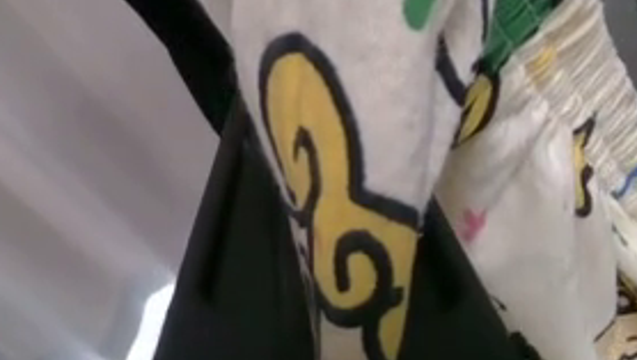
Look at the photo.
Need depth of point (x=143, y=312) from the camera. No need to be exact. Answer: I'd say 1.4 m.
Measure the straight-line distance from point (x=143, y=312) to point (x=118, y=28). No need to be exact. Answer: They're about 0.5 m apart.
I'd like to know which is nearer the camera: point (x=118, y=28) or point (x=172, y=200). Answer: It's point (x=118, y=28).
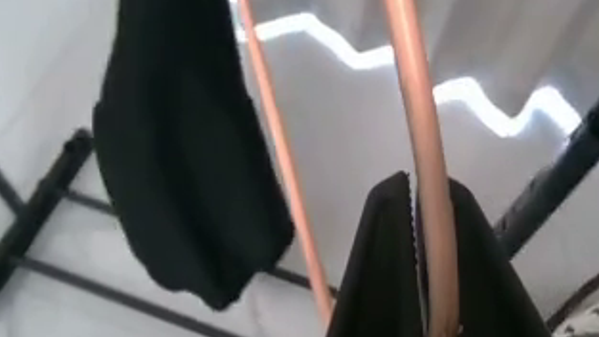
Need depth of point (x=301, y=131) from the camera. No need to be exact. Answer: I'd say 1.3 m.
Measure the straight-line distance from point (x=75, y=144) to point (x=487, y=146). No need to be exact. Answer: They're about 0.8 m apart.
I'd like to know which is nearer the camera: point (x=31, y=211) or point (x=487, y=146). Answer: It's point (x=31, y=211).
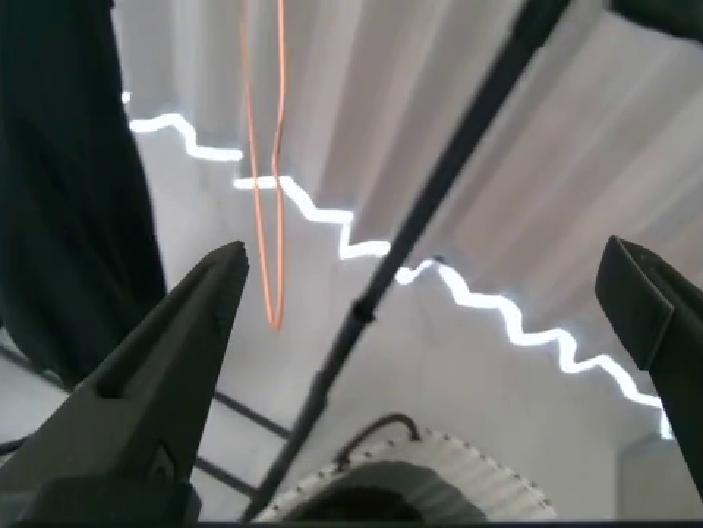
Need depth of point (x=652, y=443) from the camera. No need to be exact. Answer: I'd say 1.3 m.
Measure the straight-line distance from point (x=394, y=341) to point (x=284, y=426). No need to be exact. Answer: They're about 0.4 m apart.
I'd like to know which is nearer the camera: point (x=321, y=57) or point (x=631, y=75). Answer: It's point (x=631, y=75).
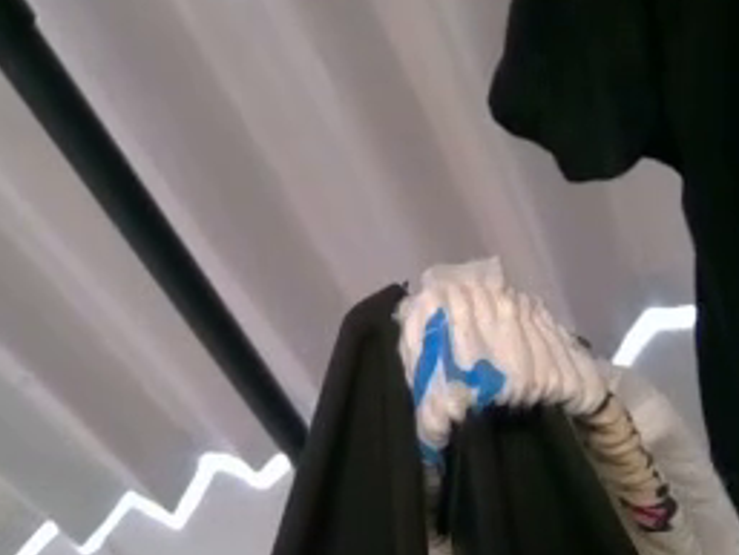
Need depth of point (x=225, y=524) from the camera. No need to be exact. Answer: I'd say 1.5 m.
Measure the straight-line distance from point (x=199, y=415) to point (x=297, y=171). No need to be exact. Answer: They're about 0.5 m apart.
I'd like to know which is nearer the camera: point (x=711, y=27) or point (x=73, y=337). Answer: It's point (x=711, y=27).
